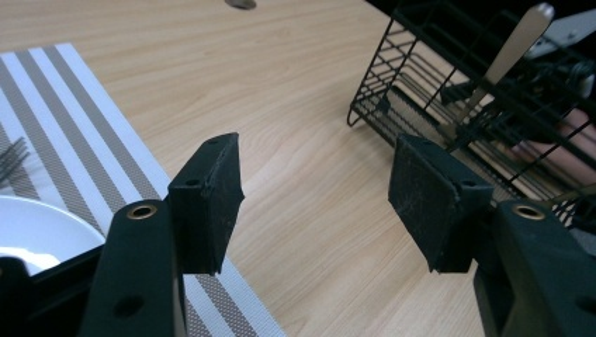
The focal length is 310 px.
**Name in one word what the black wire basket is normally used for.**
Storage

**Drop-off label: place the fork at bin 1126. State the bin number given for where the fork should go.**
Bin 1126

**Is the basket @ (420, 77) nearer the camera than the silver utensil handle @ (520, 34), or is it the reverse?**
the silver utensil handle

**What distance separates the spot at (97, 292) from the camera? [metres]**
0.05 m

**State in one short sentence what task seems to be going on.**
The robot seems to be setting or clearing a table.

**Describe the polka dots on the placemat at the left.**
The placemat has grey and white stripes, not polka dots.

